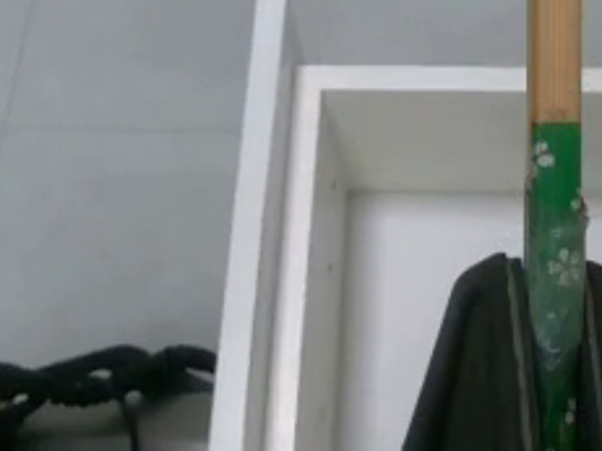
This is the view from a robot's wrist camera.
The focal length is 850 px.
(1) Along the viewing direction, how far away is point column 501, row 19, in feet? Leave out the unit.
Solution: 3.8
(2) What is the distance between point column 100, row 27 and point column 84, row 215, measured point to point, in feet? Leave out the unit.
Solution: 1.0
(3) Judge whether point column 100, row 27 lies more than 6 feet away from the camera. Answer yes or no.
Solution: No.
